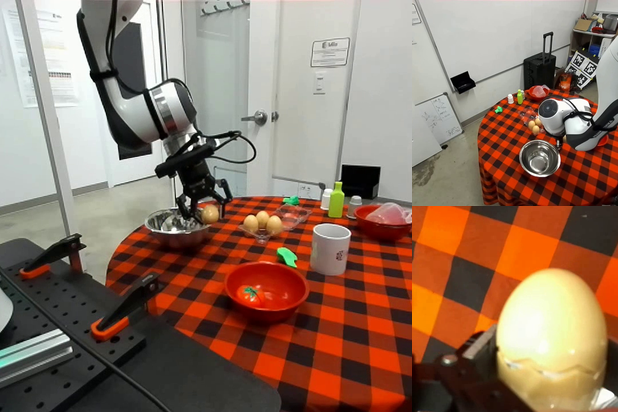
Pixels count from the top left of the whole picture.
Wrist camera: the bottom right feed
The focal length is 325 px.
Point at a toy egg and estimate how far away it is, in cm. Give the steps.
Location: (550, 326)
Opposite edges: (495, 341), (606, 338)
Size in the image = sqrt((606 - 495)**2 + (341 - 338)**2) = 111 px
Physical size ~ 4.8 cm
Distance = focal length * physical size / size in the image = 325 * 4.8 / 111 = 14.1 cm
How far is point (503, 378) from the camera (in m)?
0.143
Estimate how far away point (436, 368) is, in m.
0.118
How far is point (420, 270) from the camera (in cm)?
31.6
